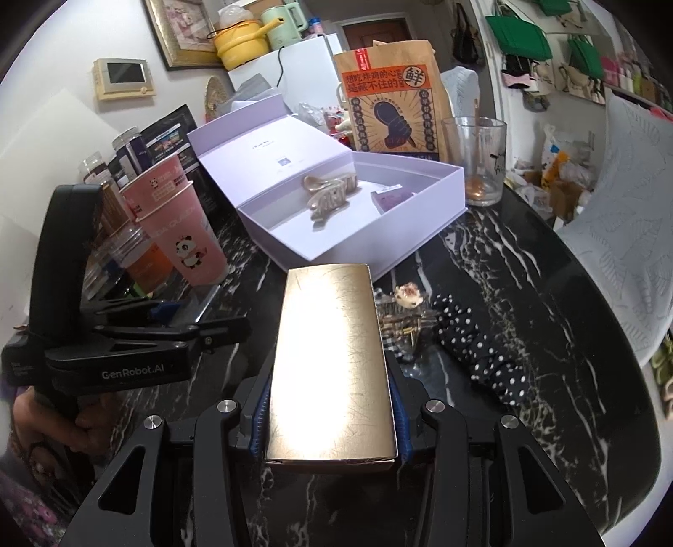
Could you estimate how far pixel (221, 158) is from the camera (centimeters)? 41.5 cm.
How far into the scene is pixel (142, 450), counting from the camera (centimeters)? 5.1 cm.
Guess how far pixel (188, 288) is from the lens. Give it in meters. 0.348 m.
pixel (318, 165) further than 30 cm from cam Yep.
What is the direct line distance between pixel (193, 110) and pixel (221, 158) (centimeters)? 61.7 cm.
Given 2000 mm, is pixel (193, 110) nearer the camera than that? Yep.
